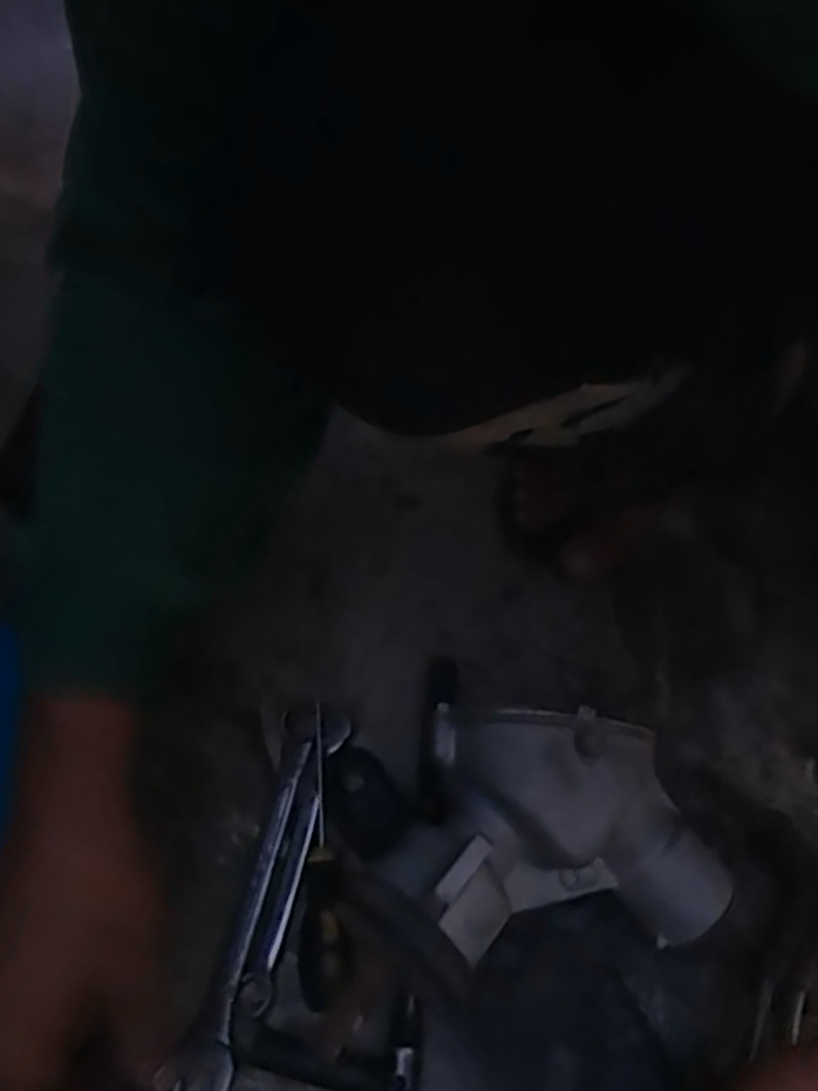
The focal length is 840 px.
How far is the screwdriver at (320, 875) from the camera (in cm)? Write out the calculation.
Opposite edges: (326, 705), (320, 1011)
Real span across the view ≈ 16.3 cm
Apparent span = sqrt((326 - 320)^2 + (1011 - 705)^2) = 306 px
Depth = focal length * real span / apparent span = 840 * 16.3 / 306 = 44.7 cm
